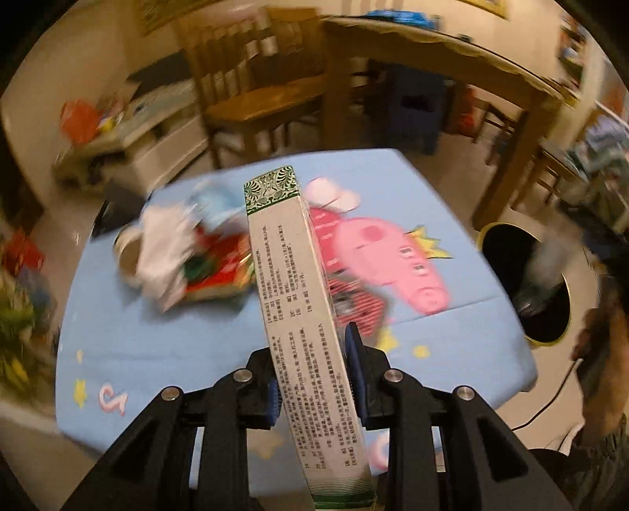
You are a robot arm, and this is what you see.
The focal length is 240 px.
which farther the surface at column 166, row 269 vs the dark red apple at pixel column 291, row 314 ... Not in frame.
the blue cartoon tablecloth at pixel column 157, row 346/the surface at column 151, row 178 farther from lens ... The surface at column 151, row 178.
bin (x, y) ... column 482, row 232
